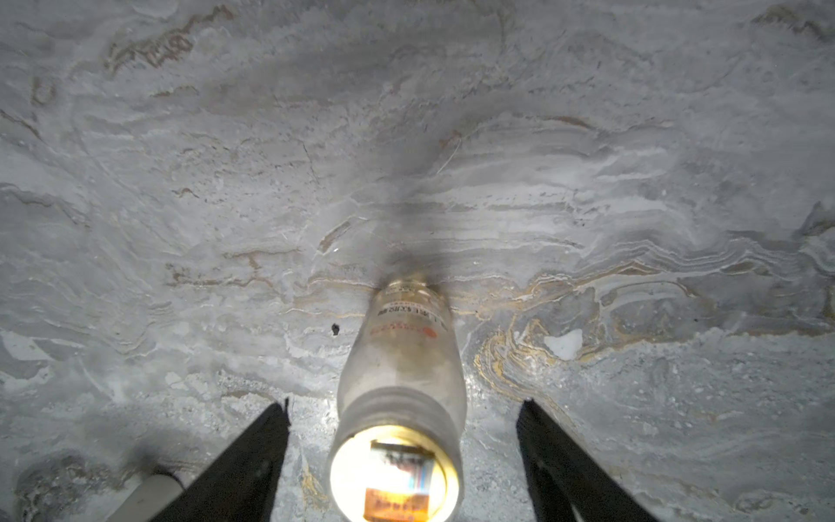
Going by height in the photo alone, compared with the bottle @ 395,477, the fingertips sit higher.
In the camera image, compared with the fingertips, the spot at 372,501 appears lower.
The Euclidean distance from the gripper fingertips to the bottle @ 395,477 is 0.016 m.
